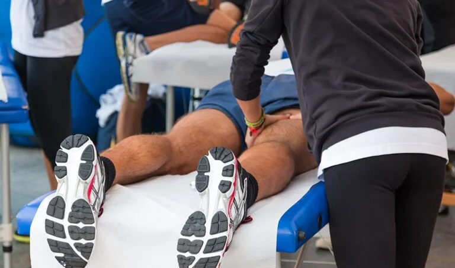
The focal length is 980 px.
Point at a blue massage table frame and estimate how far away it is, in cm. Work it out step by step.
Pixel: (287, 226)
Endpoints: (16, 217), (327, 222)
Span in pixels = √((327 - 16)² + (222 - 217)²) = 311 px
True span ≈ 74.5 cm
Depth = focal length × true span / span in pixels = 980 × 74.5 / 311 = 234.8 cm
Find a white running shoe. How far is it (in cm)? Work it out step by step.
Pixel: (128, 58)
Endpoints: (130, 32), (131, 100)
Span in pixels = √((131 - 130)² + (100 - 32)²) = 68 px
True span ≈ 27.1 cm
Depth = focal length × true span / span in pixels = 980 × 27.1 / 68 = 390.6 cm
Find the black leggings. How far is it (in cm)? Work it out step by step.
Pixel: (48, 98)
Endpoints: (42, 58), (54, 167)
Span in pixels = √((54 - 42)² + (167 - 58)²) = 110 px
True span ≈ 36.8 cm
Depth = focal length × true span / span in pixels = 980 × 36.8 / 110 = 327.9 cm
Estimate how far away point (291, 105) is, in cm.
293.3
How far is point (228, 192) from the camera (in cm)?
225.7
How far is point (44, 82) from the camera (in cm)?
326.7
